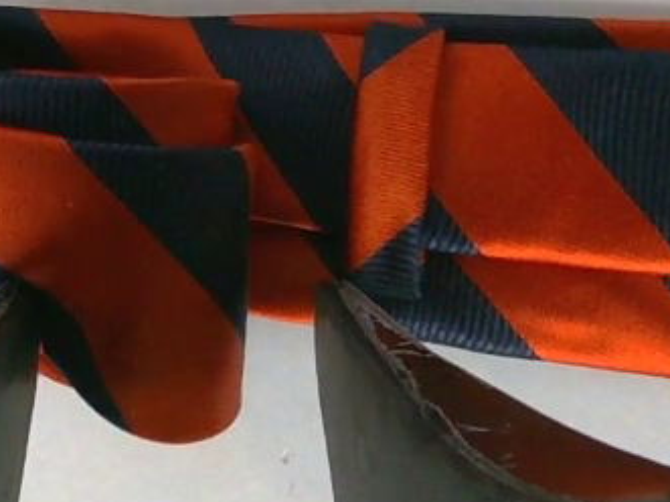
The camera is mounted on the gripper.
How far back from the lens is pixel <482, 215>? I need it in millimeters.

145

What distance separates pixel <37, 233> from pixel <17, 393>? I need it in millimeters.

24

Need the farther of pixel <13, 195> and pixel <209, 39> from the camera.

pixel <209, 39>

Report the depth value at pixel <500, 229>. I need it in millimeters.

145

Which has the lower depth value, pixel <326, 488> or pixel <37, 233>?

pixel <37, 233>

